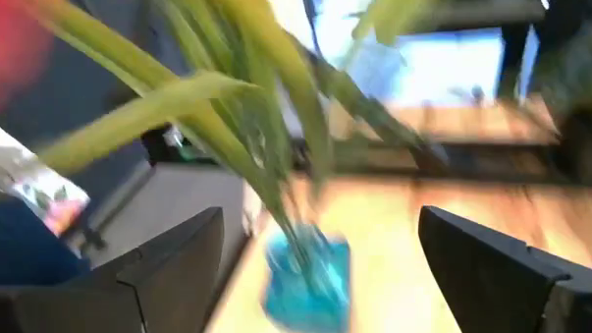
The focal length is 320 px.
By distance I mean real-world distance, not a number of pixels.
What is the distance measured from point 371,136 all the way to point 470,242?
40.3cm

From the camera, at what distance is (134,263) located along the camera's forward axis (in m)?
0.07

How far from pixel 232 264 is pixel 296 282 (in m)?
0.17

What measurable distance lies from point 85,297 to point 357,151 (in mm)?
431

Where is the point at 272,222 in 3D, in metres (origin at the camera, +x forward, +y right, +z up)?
(0.422, -0.031, -0.074)

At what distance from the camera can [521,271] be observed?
0.213 feet

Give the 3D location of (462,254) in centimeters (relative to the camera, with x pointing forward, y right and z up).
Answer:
(8.3, 4.4, -2.3)

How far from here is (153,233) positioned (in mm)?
460

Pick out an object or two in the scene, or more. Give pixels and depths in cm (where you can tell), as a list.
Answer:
- blue vase (309, 276): 23.5 cm
- green stems (269, 175)

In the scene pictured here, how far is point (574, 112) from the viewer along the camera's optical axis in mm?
311

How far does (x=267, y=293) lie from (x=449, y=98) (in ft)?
1.45

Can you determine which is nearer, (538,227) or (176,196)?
(538,227)

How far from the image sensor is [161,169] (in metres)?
0.58

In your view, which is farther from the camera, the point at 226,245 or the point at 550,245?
the point at 226,245

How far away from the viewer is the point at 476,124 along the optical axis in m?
0.46

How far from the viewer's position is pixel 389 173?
16.90 inches

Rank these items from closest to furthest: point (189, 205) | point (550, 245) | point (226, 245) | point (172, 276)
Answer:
point (172, 276), point (550, 245), point (226, 245), point (189, 205)

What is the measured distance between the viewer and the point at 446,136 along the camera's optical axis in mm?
443
